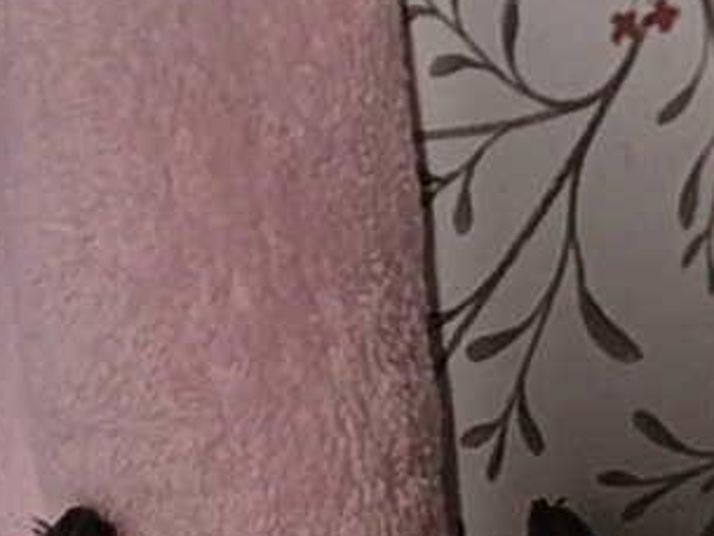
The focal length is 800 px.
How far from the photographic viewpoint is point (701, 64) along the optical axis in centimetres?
8.6

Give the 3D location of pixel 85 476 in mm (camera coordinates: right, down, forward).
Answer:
(-35, 28, 99)

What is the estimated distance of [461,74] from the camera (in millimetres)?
109

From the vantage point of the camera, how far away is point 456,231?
0.366 ft

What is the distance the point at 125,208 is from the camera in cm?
10.2

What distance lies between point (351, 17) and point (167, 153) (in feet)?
0.106

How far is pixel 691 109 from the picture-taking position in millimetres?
87

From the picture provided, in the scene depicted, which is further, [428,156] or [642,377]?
[428,156]

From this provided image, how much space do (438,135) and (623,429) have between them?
0.048 m

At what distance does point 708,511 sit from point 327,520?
4.7cm

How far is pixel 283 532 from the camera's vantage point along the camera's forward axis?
9.8cm

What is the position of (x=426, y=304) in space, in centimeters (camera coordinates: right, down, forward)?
(1.0, 0.5, 11.4)

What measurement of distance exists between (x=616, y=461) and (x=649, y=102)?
0.045 metres

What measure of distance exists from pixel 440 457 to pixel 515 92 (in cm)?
5.1

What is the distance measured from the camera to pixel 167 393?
0.100 metres

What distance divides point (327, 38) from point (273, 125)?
1.5 cm

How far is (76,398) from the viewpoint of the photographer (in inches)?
3.96

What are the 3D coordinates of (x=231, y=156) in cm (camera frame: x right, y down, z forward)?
(-1.7, -1.5, 10.3)

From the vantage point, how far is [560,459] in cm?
10.2
